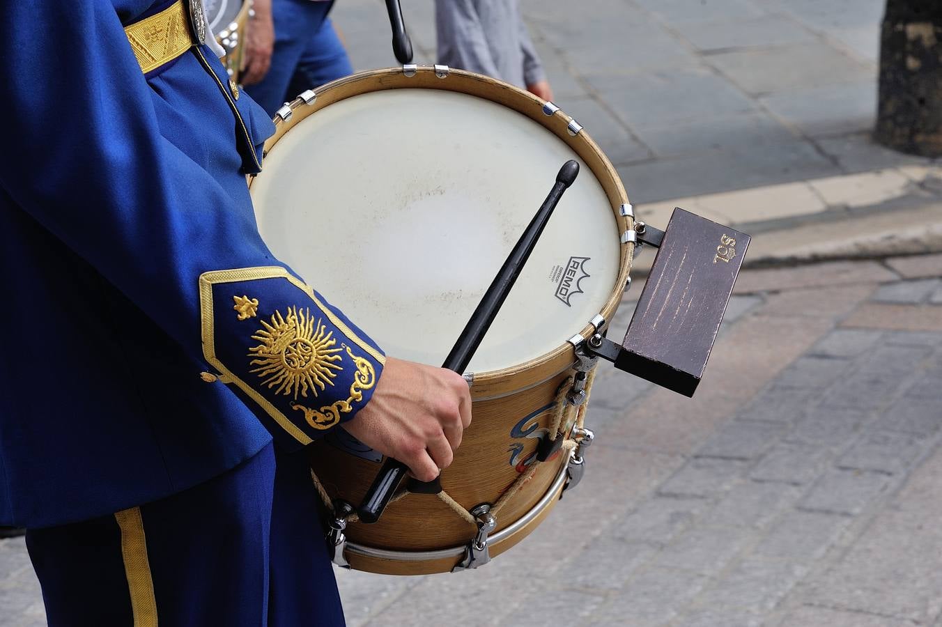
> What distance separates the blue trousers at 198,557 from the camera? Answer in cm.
From where the picture was taken, the blue trousers at 198,557 is about 160.1 centimetres away.
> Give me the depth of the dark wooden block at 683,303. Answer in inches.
Along the camera's viewing axis, the dark wooden block at 683,303 is 65.0 inches out.
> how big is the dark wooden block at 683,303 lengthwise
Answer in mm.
At full length, the dark wooden block at 683,303 measures close to 166 millimetres.
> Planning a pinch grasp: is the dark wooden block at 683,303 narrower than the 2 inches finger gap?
no
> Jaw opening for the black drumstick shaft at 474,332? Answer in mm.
In reality, the black drumstick shaft at 474,332 is 19 millimetres wide.
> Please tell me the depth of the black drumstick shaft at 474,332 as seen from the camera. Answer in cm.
Measured from the camera, the black drumstick shaft at 474,332 is 155.9 centimetres away.
